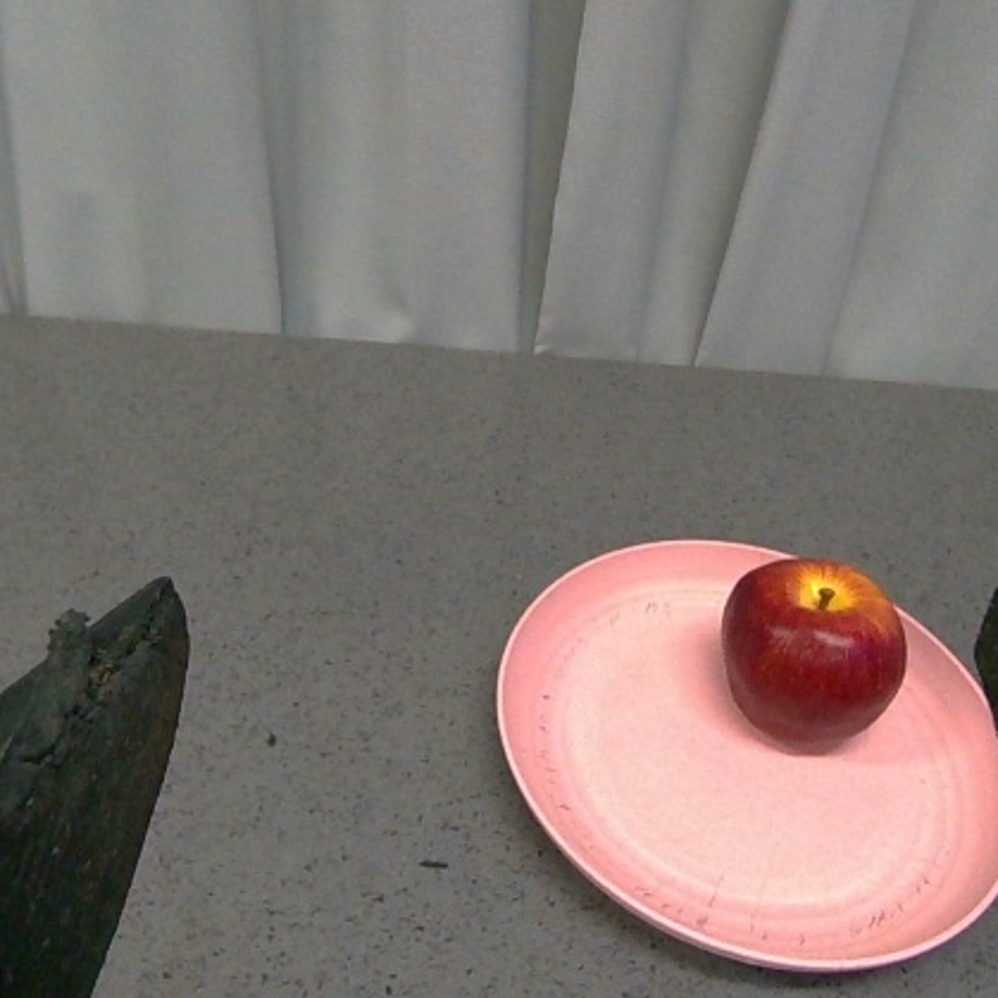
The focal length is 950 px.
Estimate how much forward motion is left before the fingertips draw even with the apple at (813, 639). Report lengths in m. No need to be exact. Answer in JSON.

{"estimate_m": 0.22}

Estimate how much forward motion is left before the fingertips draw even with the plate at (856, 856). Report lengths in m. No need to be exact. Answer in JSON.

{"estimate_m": 0.17}

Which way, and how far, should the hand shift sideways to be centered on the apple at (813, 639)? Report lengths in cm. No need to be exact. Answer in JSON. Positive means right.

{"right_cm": 13}

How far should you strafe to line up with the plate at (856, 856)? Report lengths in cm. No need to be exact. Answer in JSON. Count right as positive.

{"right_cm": 14}

